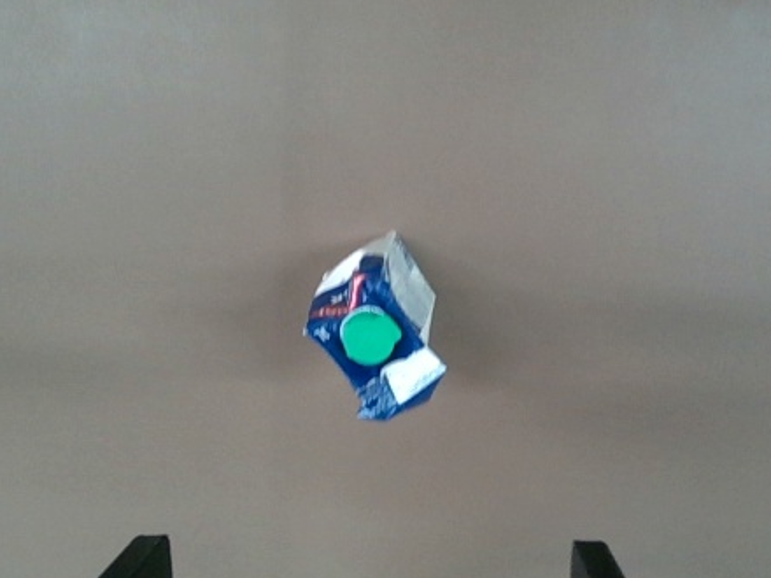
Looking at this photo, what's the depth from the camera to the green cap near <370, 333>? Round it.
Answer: 16 inches
